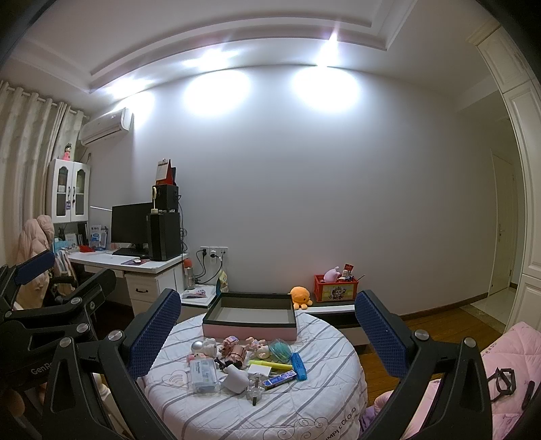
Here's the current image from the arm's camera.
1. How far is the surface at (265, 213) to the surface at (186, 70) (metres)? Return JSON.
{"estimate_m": 1.72}
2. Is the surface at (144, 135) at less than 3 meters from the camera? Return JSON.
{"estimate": true}
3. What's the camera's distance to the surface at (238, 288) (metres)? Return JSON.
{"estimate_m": 1.77}
